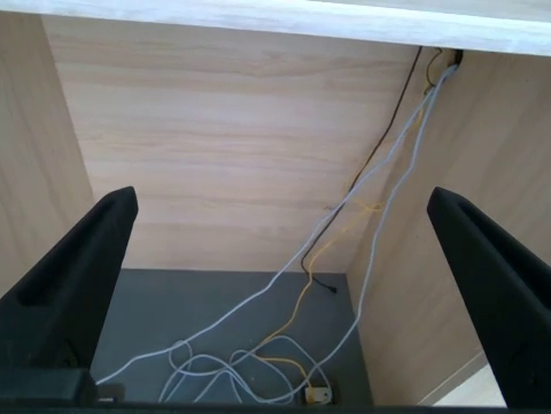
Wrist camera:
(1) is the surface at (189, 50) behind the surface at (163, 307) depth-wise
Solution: No
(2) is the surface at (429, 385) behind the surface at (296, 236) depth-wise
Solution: No
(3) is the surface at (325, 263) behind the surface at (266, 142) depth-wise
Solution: Yes
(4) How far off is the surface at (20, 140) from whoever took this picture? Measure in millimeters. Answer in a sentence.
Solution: The distance from the camera to the surface at (20, 140) is 588 millimeters.
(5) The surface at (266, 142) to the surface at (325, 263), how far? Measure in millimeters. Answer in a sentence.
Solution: The estimated distance from the surface at (325, 263) to the surface at (266, 142) is 489 millimeters.
